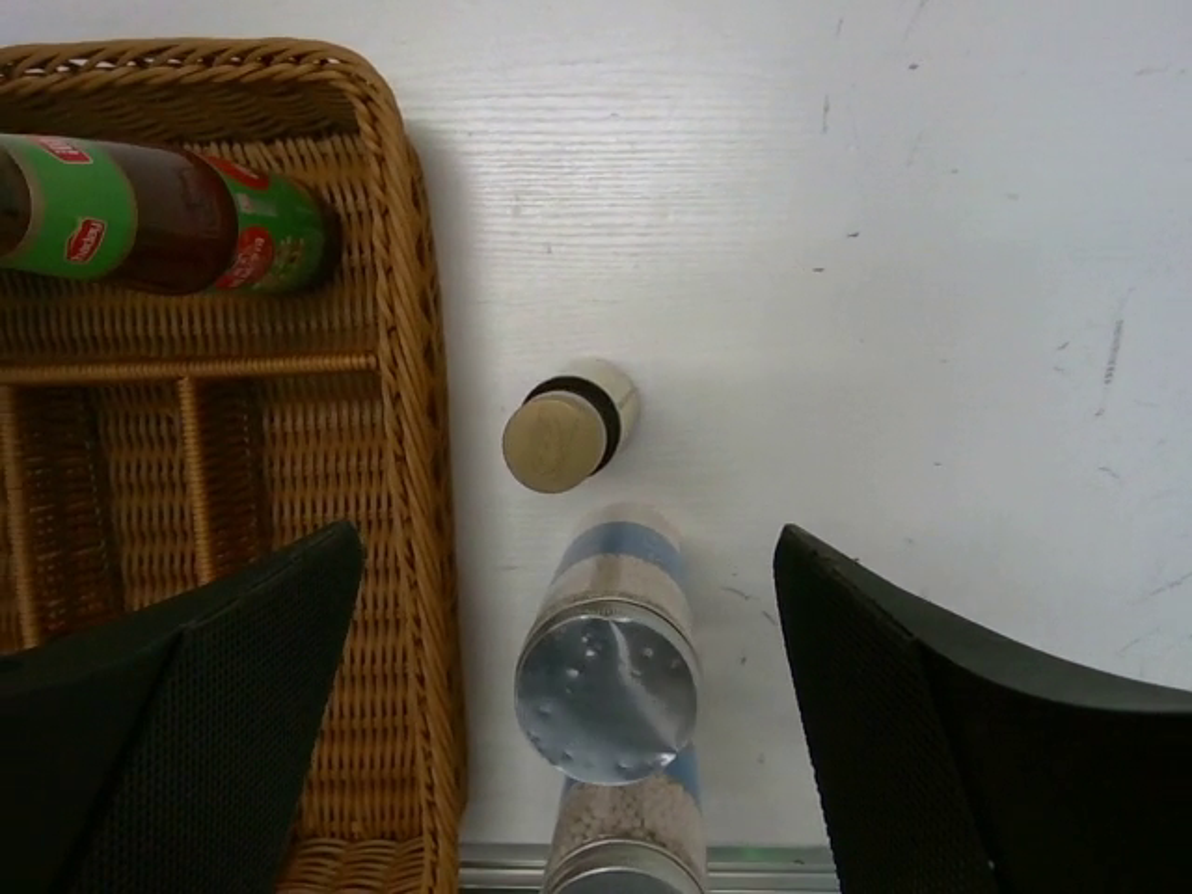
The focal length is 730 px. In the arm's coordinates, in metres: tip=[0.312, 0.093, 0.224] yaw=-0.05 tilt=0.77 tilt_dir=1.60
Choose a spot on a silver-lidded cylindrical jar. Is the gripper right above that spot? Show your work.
Silver-lidded cylindrical jar: at (626, 839)
Spot straight below the gripper: (590, 489)
Error right in the picture ≈ 0.011 m
Error up in the picture ≈ -0.121 m
Picture right, in the arm's axes = (cos(yaw), sin(yaw)) = (cos(-0.05), sin(-0.05)) = (0.999, -0.050)
Picture up, in the arm's axes = (-sin(yaw), cos(yaw)) = (0.050, 0.999)
Move = error right × picture right + error up × picture up = 0.011 × (0.999, -0.050) + (-0.121) × (0.050, 0.999) = (0.005, -0.121) m
Target = tip + move = (0.312, 0.093) + (0.005, -0.121) = (0.317, -0.028) m
Distance to move = √(0.005² + (-0.121)²) = 0.121 m
Lined up (within 0.02 m)? 0.121 ≥ 0.02, so no
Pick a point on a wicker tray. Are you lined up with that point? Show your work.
Wicker tray: at (189, 433)
Spot straight below the gripper: (590, 489)
Error right in the picture ≈ -0.182 m
Error up in the picture ≈ 0.007 m
Picture right, in the arm's axes = (cos(yaw), sin(yaw)) = (cos(-0.05), sin(-0.05)) = (0.999, -0.050)
Picture up, in the arm's axes = (-sin(yaw), cos(yaw)) = (0.050, 0.999)
Move = error right × picture right + error up × picture up = -0.182 × (0.999, -0.050) + 0.007 × (0.050, 0.999) = (-0.181, 0.016) m
Target = tip + move = (0.312, 0.093) + (-0.181, 0.016) = (0.131, 0.109) m
Distance to move = √((-0.181)² + 0.016²) = 0.182 m
Lined up (within 0.02 m)? 0.182 ≥ 0.02, so no
